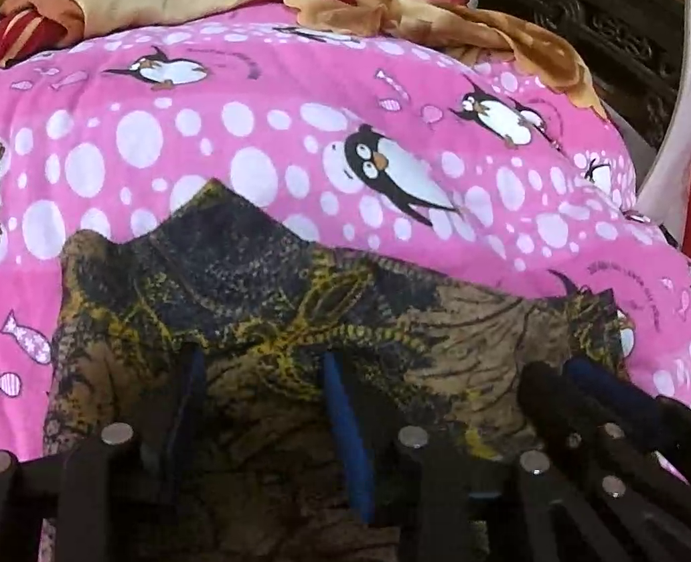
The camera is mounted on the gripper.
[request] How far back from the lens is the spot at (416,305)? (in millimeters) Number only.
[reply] 127
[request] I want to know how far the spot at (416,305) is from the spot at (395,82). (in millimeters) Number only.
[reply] 147
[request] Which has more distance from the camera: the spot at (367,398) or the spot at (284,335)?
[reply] spot at (284,335)
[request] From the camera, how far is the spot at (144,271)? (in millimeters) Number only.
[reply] 111
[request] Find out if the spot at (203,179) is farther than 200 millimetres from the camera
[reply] No
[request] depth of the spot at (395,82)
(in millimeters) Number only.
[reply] 213
